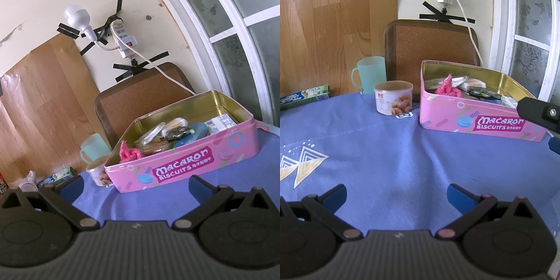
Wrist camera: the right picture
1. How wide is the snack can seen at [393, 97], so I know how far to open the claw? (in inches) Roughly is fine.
Probably around 3 inches.
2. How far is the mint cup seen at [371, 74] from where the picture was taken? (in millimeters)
Somewhere near 395 millimeters.
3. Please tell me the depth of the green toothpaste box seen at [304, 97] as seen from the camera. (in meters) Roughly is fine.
The green toothpaste box seen at [304, 97] sits about 0.40 meters away.
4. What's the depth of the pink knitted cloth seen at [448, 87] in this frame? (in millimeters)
About 263 millimeters from the camera.
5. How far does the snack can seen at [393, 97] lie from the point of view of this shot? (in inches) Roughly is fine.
I'd estimate 12 inches.
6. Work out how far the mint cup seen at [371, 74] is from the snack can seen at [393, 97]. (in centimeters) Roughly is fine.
Around 15 centimeters.
